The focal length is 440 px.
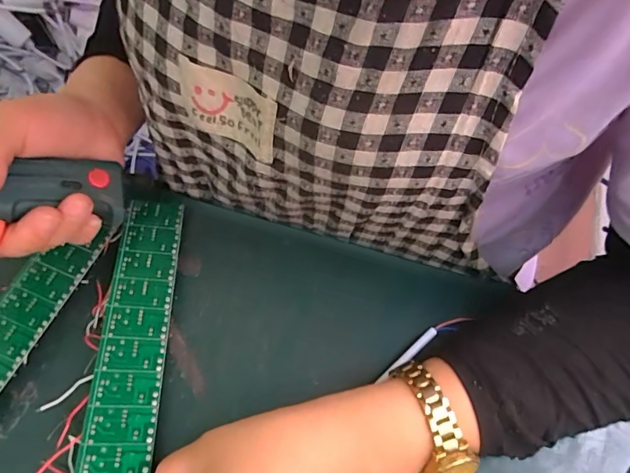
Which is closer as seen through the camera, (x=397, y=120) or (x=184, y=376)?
(x=397, y=120)

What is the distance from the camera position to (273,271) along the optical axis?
0.309 m

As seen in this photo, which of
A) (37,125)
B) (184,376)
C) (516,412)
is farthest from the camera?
(184,376)

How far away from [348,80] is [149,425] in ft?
0.700

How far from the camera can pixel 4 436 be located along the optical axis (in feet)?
0.840

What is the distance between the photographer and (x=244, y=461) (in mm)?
192

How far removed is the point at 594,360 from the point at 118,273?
277mm

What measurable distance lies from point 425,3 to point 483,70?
0.032m

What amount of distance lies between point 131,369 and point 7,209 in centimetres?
11.1

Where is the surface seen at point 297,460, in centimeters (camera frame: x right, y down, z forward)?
(-0.8, 10.0, 19.2)

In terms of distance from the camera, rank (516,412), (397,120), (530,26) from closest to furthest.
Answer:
1. (530,26)
2. (397,120)
3. (516,412)

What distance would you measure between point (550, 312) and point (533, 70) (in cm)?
12.7

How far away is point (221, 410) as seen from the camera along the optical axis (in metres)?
0.265

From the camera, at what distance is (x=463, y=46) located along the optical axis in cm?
16.5

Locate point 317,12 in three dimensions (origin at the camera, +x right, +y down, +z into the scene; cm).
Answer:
(0.1, -8.9, 18.1)

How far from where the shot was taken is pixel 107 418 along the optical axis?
0.803 feet

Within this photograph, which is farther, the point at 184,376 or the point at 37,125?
the point at 184,376

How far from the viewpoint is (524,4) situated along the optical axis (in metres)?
0.153

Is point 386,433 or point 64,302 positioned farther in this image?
point 64,302

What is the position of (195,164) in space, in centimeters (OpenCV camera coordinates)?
(-8.2, -4.9, 30.9)

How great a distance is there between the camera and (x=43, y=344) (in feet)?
0.926

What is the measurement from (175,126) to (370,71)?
0.142 m

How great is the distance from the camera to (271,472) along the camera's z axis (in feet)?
0.616
